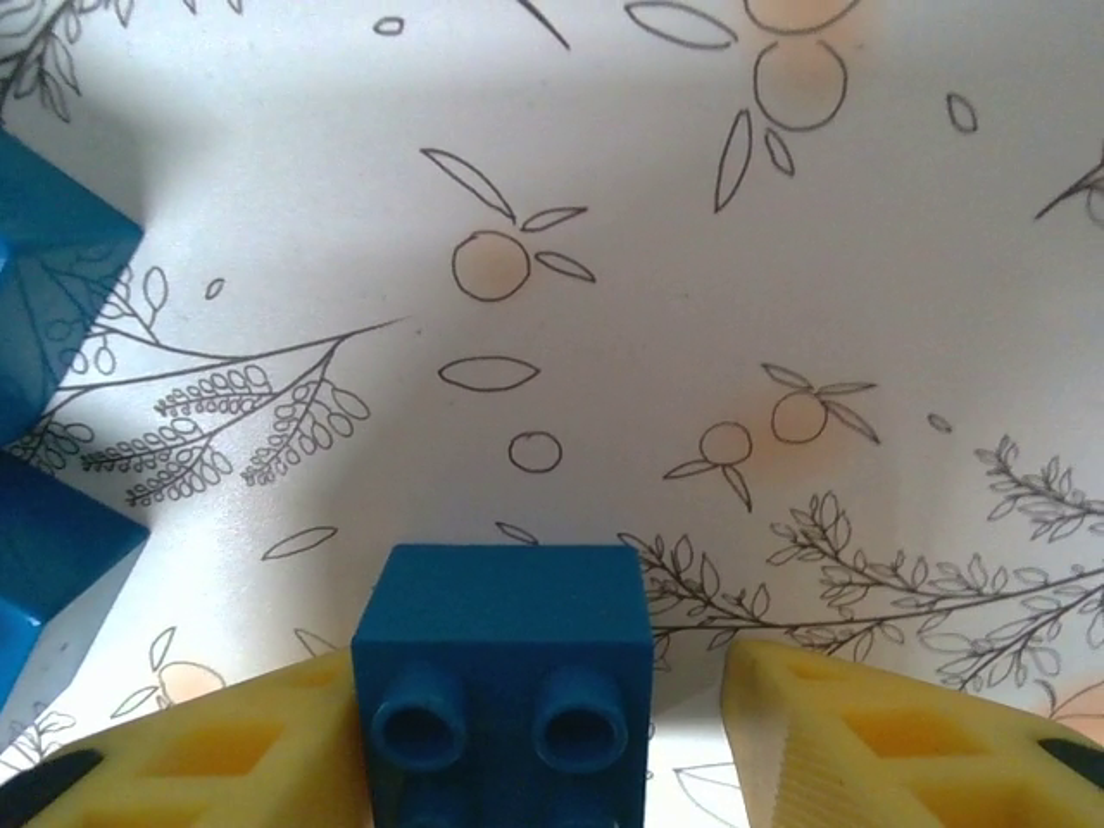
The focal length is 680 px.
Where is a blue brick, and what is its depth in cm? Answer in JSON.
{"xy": [71, 551], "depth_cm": 7.7}
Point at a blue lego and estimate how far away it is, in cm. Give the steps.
Position in the image: (504, 656)
Endpoints: (357, 686), (651, 686)
Apparent size = 651 - 357 = 294 px
Physical size ≈ 3.1 cm
Depth = focal length × physical size / apparent size = 680 × 3.1 / 294 = 7.2 cm
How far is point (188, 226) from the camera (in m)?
0.074
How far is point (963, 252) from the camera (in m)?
0.073
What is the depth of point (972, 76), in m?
0.068
